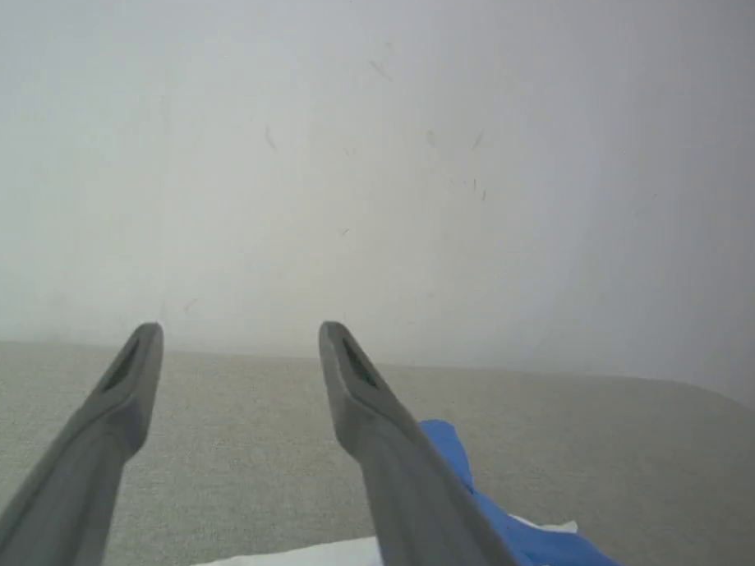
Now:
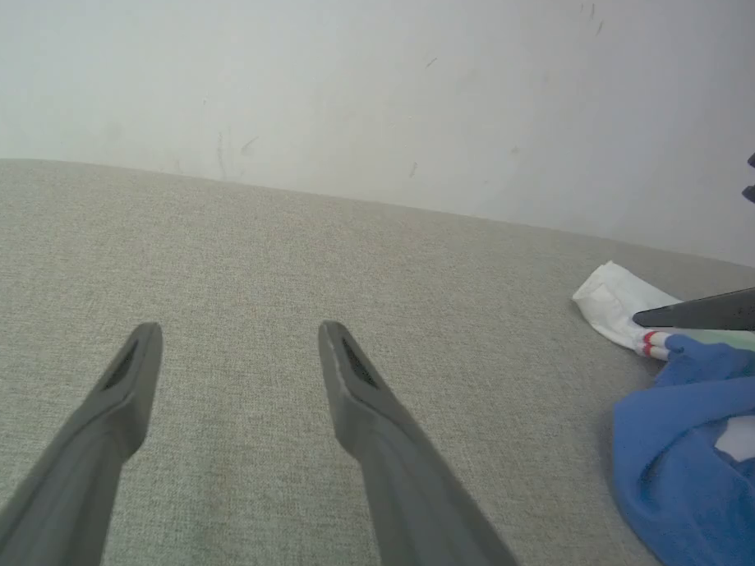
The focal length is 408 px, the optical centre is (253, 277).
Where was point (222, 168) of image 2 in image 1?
[166, 328]
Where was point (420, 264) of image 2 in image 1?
[344, 452]
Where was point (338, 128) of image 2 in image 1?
[273, 287]
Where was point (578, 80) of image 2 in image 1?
[478, 236]
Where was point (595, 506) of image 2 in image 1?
out of view
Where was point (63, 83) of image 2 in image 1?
[10, 260]
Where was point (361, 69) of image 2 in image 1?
[287, 239]
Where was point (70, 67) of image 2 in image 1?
[16, 247]
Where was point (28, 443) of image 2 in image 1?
out of view
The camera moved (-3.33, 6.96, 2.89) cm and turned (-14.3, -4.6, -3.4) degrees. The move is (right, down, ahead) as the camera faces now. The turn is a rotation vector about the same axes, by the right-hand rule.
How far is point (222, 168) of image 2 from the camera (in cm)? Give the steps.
Match in image 1: (166, 328)
Lens distortion: small
Corrected for the turn = (166, 328) rotated by (14.3, 4.6, 3.4) degrees = (200, 221)
Shift in y = 221 - 168 = 53 px
Pixels from centre = 221 - 277 = -56 px
Depth = (focal length * move down - pixels from centre * move ahead) / shift = (408 * 6.96 - (-56) * 2.89) / 53 = (2839.68 - (-161.84)) / 53 = 3001.52 / 53 = 56.6 cm
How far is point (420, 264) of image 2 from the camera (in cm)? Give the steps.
Match in image 1: (344, 452)
Lens distortion: small
Corrected for the turn = (344, 452) rotated by (14.3, 4.6, 3.4) degrees = (364, 349)
Shift in y = 349 - 264 = 85 px
Pixels from centre = 349 - 277 = 72 px
Depth = (focal length * move down - pixels from centre * move ahead) / shift = (408 * 6.96 - 72 * 2.89) / 85 = (2839.68 - 208.08) / 85 = 2631.6 / 85 = 31.0 cm
